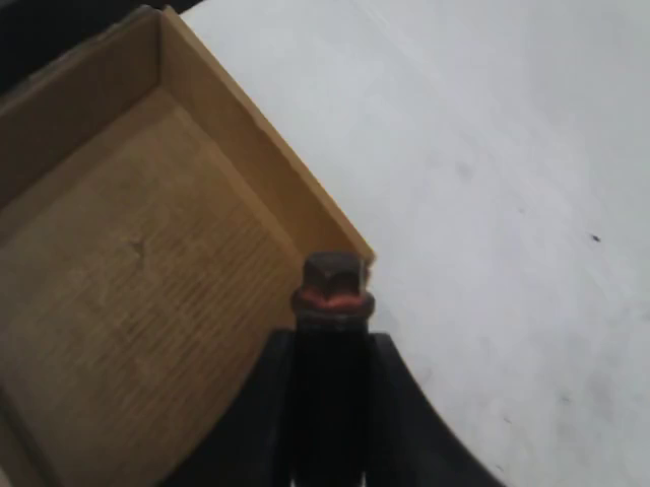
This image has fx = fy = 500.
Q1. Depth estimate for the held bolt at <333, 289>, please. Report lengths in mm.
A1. It's roughly 101 mm from the lens.

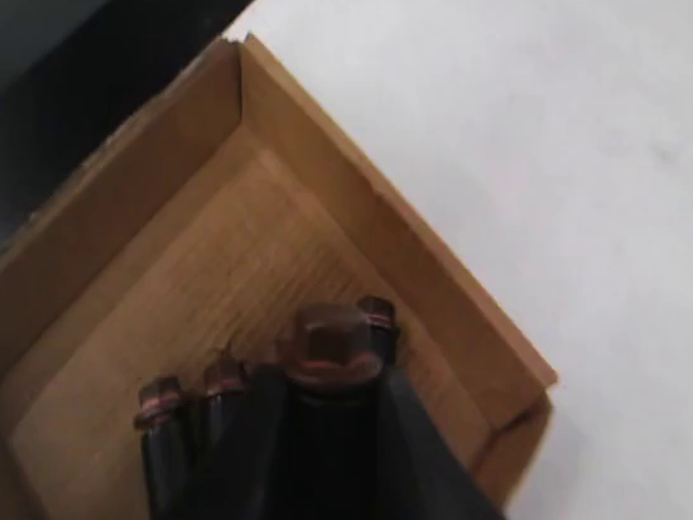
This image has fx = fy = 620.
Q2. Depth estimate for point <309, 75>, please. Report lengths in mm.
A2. It's roughly 237 mm from the lens.

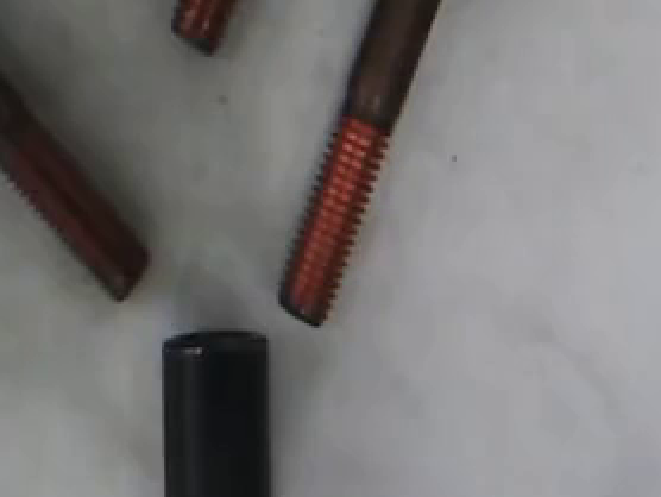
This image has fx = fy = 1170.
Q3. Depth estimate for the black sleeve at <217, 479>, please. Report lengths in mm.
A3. It's roughly 164 mm from the lens.

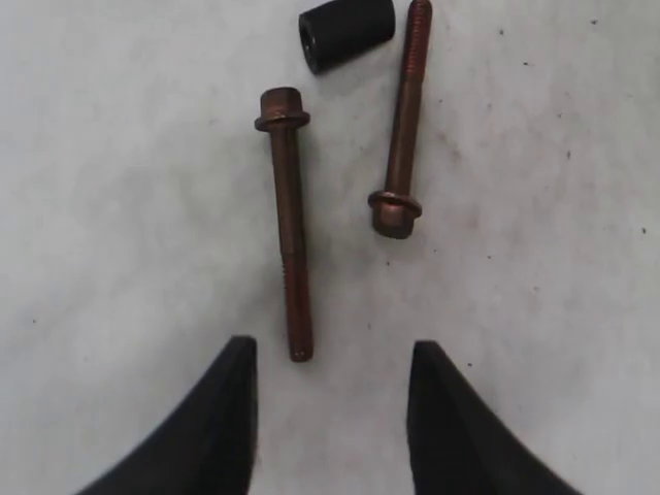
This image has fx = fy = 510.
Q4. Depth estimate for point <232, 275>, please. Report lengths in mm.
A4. It's roughly 154 mm from the lens.

